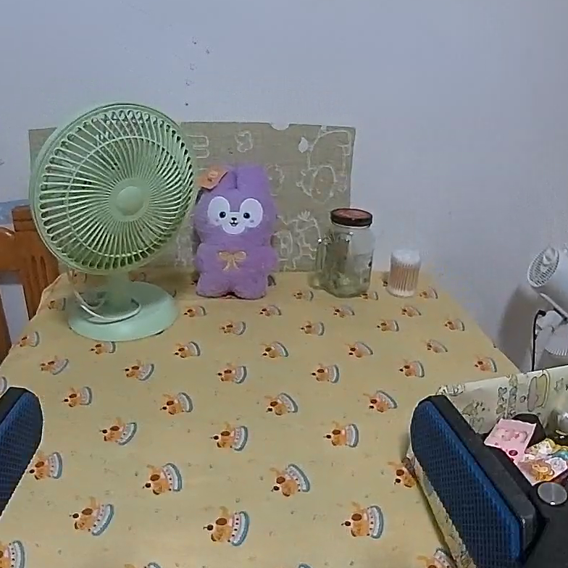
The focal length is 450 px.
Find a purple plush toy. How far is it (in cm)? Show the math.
Location: (237, 256)
Endpoints: (233, 167), (237, 295)
Span in the image = sqrt((237 - 233)^2 + (295 - 167)^2) = 128 px
Actual span: about 21.8 cm
Distance = focal length * actual span / span in the image = 450 * 21.8 / 128 = 76.6 cm
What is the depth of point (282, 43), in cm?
69.8
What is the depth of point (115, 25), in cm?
67.3
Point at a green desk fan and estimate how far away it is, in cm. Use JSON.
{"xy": [111, 181], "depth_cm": 49.7}
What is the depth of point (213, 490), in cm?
36.6
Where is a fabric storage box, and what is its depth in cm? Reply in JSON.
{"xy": [546, 393], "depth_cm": 35.1}
